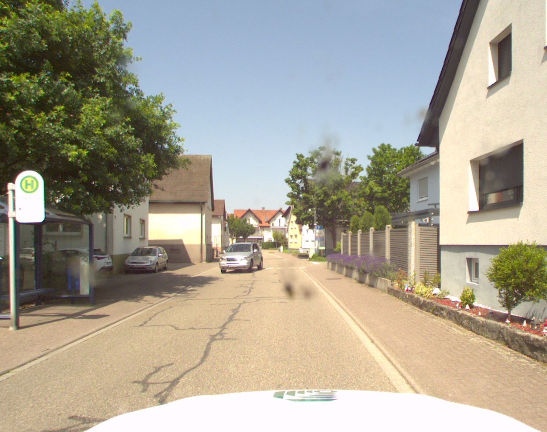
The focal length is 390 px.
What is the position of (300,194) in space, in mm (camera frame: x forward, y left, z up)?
(40908, -2985, 2074)

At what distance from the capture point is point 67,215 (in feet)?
33.4

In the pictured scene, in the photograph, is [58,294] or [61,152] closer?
[61,152]

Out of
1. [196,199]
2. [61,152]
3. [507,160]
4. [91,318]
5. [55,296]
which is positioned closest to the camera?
[507,160]

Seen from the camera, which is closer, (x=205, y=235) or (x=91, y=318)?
(x=91, y=318)

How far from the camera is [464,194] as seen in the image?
936cm

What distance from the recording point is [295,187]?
38261 mm

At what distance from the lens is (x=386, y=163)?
126 ft

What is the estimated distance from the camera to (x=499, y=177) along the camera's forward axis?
330 inches

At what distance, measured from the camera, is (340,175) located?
35262 mm

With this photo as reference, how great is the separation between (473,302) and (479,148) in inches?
137

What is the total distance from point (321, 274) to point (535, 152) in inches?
548

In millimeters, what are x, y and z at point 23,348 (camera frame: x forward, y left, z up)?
(6331, 3891, -2067)

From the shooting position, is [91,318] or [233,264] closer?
[91,318]

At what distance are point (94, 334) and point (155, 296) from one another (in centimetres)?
523

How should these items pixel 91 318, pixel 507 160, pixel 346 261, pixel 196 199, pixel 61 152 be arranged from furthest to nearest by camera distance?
1. pixel 196 199
2. pixel 346 261
3. pixel 61 152
4. pixel 91 318
5. pixel 507 160

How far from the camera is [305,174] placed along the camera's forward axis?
37149 millimetres

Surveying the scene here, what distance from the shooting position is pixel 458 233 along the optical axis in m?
9.65

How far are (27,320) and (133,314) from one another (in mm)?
2117

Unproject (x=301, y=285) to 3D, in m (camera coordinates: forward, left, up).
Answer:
(15.23, -1.13, -2.70)

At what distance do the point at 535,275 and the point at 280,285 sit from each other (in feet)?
34.1

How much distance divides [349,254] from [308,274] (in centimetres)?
244

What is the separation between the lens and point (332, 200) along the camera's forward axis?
114 ft
